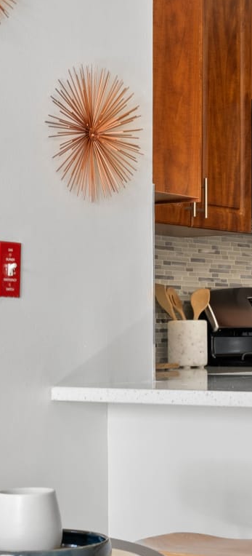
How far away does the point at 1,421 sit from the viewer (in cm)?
253

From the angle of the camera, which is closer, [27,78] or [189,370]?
[27,78]

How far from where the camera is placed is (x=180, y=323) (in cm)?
402

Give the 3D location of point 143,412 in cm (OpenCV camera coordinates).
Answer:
(4, 33, 277)

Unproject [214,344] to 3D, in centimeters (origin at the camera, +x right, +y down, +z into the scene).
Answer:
(33, 25, 417)

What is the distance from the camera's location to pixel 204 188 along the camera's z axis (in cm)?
382

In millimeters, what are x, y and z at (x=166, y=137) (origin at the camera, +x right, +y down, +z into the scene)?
(113, -389, 3151)

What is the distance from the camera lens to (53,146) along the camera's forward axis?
2.72m

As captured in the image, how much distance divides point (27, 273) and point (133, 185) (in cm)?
50

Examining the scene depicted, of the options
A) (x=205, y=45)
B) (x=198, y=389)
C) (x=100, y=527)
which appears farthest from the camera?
(x=205, y=45)

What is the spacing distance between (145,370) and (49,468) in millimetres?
450

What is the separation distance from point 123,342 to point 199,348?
114cm

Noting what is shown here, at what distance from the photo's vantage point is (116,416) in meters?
2.83

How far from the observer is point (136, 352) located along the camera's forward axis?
2965mm

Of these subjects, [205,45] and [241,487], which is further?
[205,45]

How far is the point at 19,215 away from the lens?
8.58 ft

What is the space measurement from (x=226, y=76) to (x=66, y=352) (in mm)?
1580

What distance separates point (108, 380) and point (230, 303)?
5.08ft

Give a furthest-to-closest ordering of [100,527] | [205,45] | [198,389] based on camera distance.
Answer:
[205,45]
[100,527]
[198,389]

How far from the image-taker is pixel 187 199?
3.23 meters

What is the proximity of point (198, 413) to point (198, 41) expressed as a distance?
117cm

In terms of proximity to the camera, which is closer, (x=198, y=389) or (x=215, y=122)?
(x=198, y=389)

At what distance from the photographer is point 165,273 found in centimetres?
424
